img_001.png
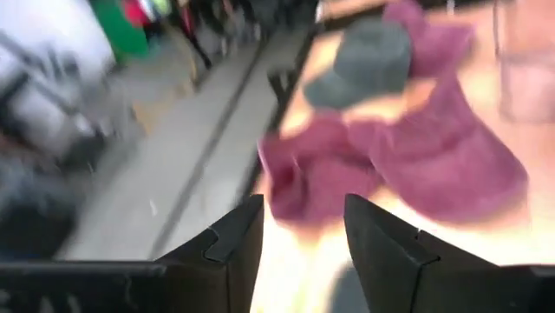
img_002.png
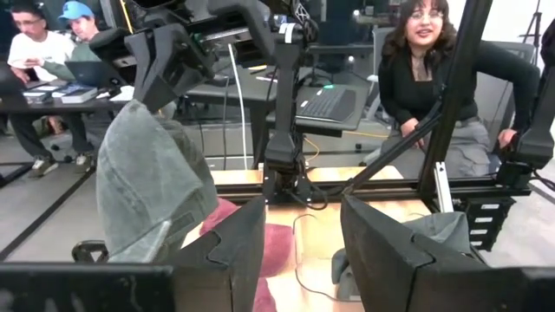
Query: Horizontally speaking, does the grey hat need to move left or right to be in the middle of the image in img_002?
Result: right
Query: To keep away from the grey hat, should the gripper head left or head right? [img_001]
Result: left
